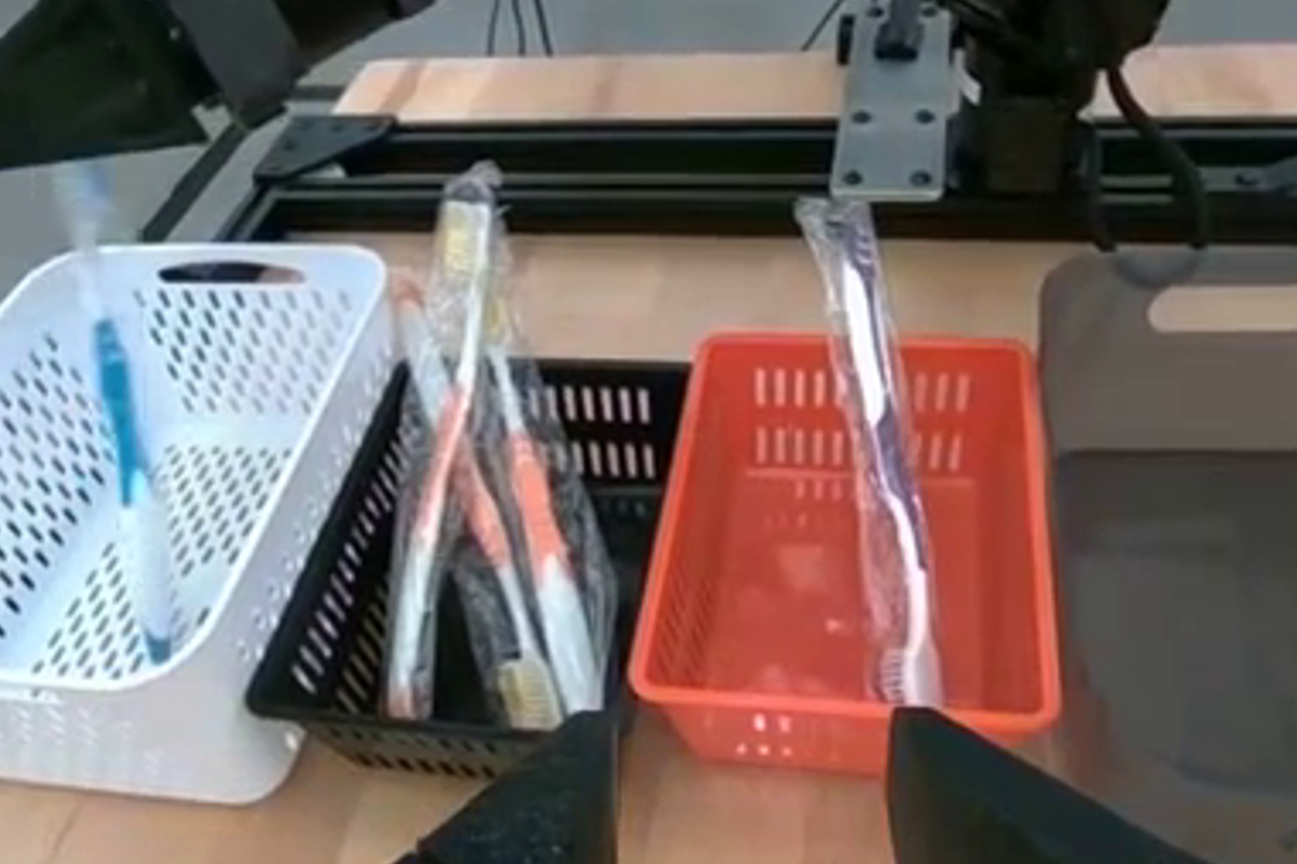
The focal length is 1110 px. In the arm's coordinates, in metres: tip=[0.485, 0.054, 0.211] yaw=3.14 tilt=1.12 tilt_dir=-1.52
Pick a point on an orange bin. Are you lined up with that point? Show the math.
Orange bin: pixel (752, 572)
Going straight down, the gripper lands: below the image
Gap right in the image ≈ 0.007 m
Gap up in the image ≈ 0.204 m
Image right, in the arm's axes = (cos(yaw), sin(yaw)) = (cos(3.14), sin(3.14)) = (-1.000, 0.002)
Image up, in the arm's axes = (-sin(yaw), cos(yaw)) = (-0.002, -1.000)
Move = gap right * image right + gap up * image up = 0.007 * (-1.000, 0.002) + 0.204 * (-0.002, -1.000) = (-0.007, -0.204) m
Target = tip + move = (0.485, 0.054) + (-0.007, -0.204) = (0.478, -0.150) m
Distance to move = sqrt((-0.007)^2 + (-0.204)^2) = 0.204 m
Lined up (within 0.02 m)? 0.204 >= 0.02, so no
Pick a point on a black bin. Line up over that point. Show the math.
Black bin: pixel (482, 490)
Going straight down, the gripper lands: below the image
Gap right in the image ≈ -0.081 m
Gap up in the image ≈ 0.212 m
Image right, in the arm's axes = (cos(yaw), sin(yaw)) = (cos(3.14), sin(3.14)) = (-1.000, 0.002)
Image up, in the arm's axes = (-sin(yaw), cos(yaw)) = (-0.002, -1.000)
Move = gap right * image right + gap up * image up = -0.081 * (-1.000, 0.002) + 0.212 * (-0.002, -1.000) = (0.081, -0.212) m
Target = tip + move = (0.485, 0.054) + (0.081, -0.212) = (0.566, -0.158) m
Distance to move = sqrt(0.081^2 + (-0.212)^2) = 0.227 m
Lined up before moving (within 0.02 m)? 0.227 >= 0.02, so no
